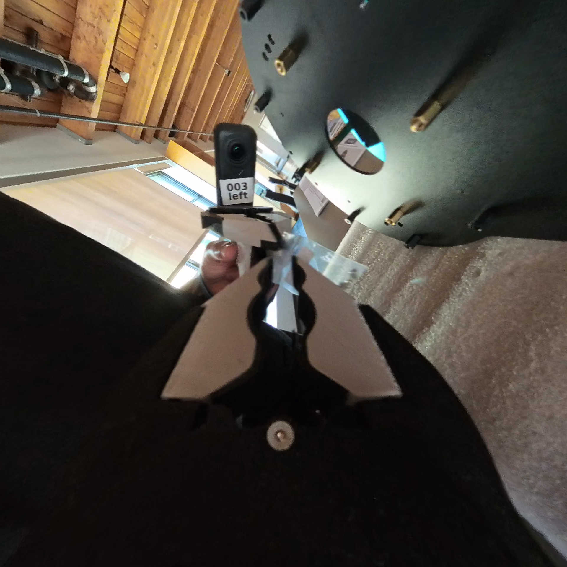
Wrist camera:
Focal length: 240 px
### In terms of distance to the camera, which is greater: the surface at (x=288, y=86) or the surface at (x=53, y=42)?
surface at (x=53, y=42)

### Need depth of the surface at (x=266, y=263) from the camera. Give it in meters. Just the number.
0.124

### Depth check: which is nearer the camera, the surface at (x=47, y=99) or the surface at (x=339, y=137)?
surface at (x=339, y=137)

